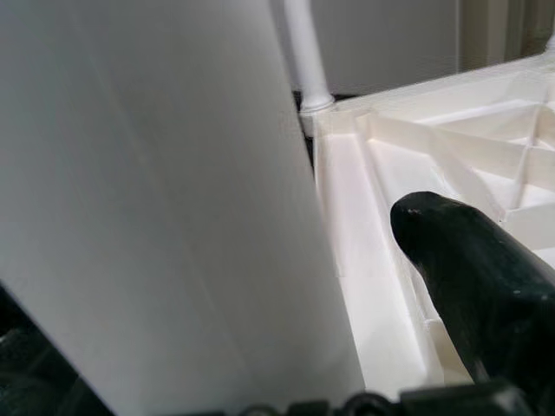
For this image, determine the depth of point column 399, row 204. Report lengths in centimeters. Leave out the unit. 9.6
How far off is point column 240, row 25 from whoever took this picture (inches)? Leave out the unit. 2.3
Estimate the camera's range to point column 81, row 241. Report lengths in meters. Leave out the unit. 0.060
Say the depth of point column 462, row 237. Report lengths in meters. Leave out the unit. 0.074
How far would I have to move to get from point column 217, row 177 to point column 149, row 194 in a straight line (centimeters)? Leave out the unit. 1.2
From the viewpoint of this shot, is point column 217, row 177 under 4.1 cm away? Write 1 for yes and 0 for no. 0
